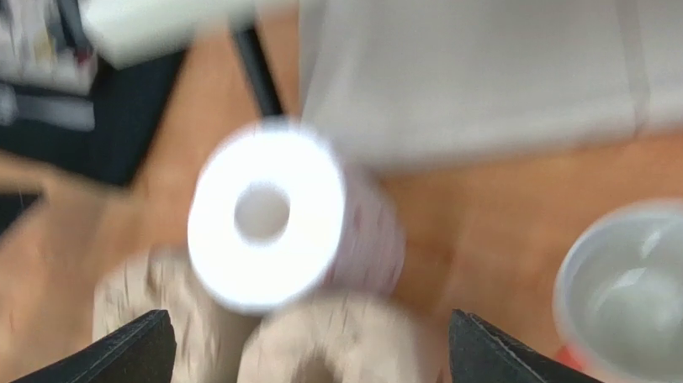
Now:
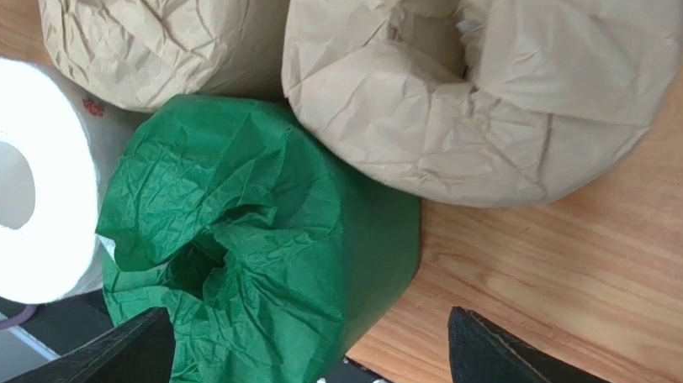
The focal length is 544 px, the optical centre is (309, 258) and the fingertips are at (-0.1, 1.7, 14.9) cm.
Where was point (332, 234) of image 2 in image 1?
out of view
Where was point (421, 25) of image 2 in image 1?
[310, 382]
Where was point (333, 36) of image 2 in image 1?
out of view
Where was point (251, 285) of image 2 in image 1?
out of view
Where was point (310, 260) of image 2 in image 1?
out of view
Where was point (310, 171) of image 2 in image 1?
out of view
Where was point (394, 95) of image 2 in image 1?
out of view
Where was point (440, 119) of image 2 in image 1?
out of view
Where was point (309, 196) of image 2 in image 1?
out of view
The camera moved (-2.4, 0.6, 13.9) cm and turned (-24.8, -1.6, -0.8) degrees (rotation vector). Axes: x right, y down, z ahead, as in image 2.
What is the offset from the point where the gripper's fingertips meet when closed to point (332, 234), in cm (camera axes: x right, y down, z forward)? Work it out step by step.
In image 1: out of view, so can't triangulate
Depth ≈ 17.3 cm
Right of the camera = (x − centre x) × depth ÷ focal length = (332 − 309) × 17.3 ÷ 544 = 0.7 cm
Down from the camera = (y − centre y) × depth ÷ focal length = (234 − 258) × 17.3 ÷ 544 = -0.8 cm
From the fingertips = (right, down, depth) − fingertips = (0.7, -0.8, 17.3) − (-0.1, 1.7, 14.9) = (0.8, -2.5, 2.4) cm
Would closing now pinch that exact spot? no
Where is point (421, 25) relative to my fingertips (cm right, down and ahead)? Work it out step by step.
In image 1: (310, 382)
Lens distortion: small
Without the rotation = (310, 382) rotated by (24.8, 1.6, 0.8) degrees = (325, 143)
Shift in y = 143 − 25 = 118 px
Pixels from centre = 143 − 258 = -115 px
Depth = (focal length × move down − pixels from centre × move ahead) ÷ shift = (544 × 0.6 − (-115) × 13.9) ÷ 118 = (326.4 − (-1598.5)) ÷ 118 = 1924.9 ÷ 118 = 16.3 cm
Right of the camera = (x − centre x) × depth ÷ focal length = (421 − 309) × 16.3 ÷ 544 = 3.4 cm
Down from the camera = (y − centre y) × depth ÷ focal length = (25 − 258) × 16.3 ÷ 544 = -7.0 cm
From the fingertips = (right, down, depth) − fingertips = (3.4, -7.0, 16.3) − (-0.1, 1.7, 14.9) = (3.5, -8.7, 1.4) cm
Would closing now pinch that exact spot? no
